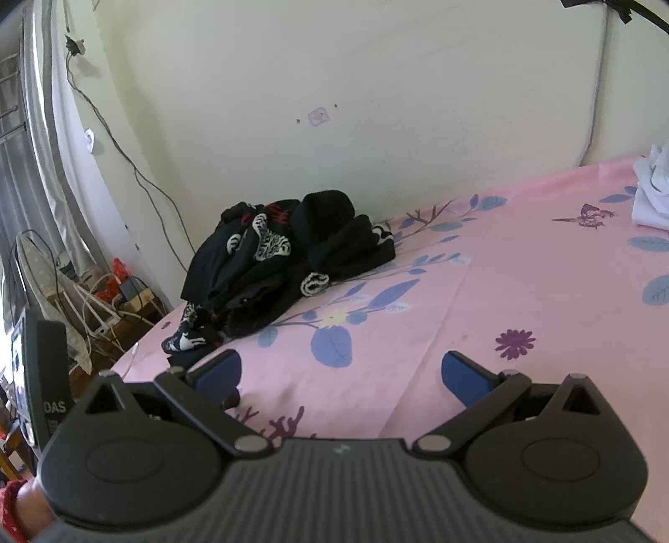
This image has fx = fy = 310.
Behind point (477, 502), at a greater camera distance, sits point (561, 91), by 21 centimeters.
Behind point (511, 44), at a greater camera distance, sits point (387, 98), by 12 centimeters.
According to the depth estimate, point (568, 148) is 28 centimeters from the camera.
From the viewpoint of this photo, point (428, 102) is 34 centimeters away.
